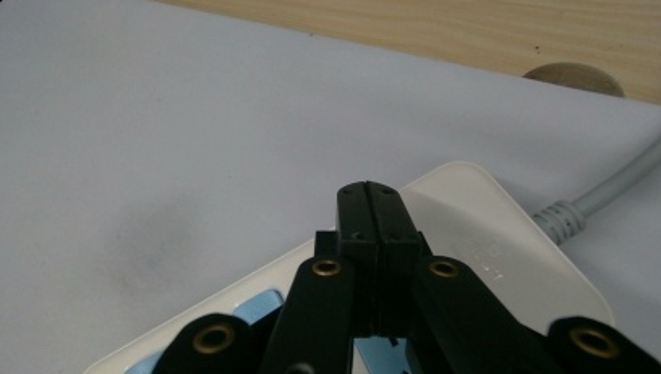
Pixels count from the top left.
Prompt: Estimate the camera's range to the point at column 115, row 72. (Unit: m)
Response: Around 0.265 m

Prompt: Do you think the point at column 436, row 164 or the strip seen at column 472, row 225 is closer to the camera?
Response: The strip seen at column 472, row 225

Prompt: So how far away from us is the point at column 590, row 18 in this picture? (Unit: m)
Response: Around 0.202 m

